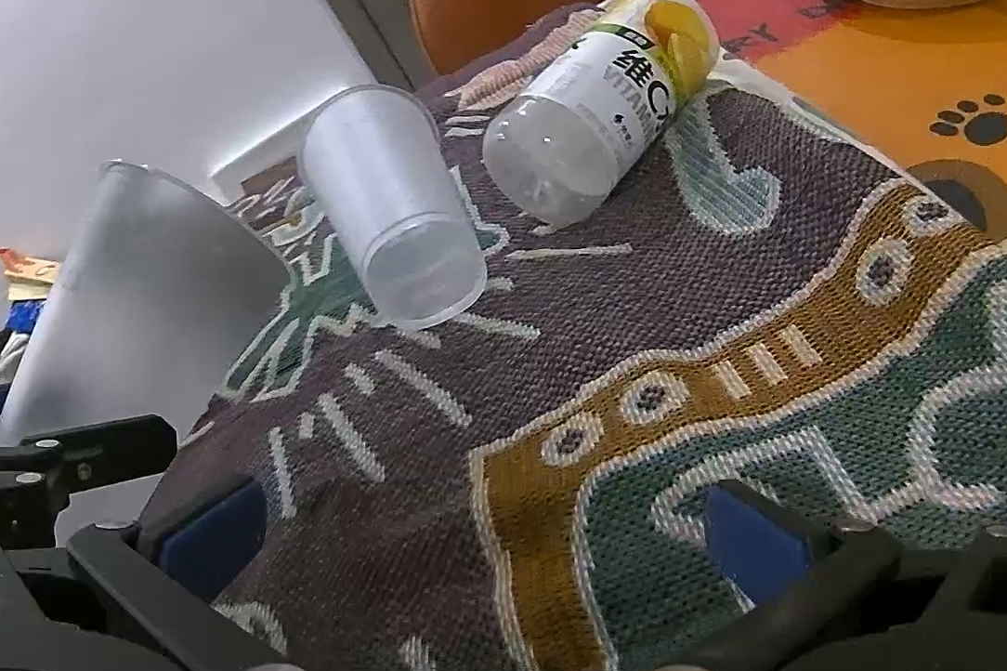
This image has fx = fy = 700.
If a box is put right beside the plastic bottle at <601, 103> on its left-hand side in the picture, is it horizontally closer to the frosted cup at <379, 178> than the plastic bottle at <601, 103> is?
yes
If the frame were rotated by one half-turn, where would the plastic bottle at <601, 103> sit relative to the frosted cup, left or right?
left
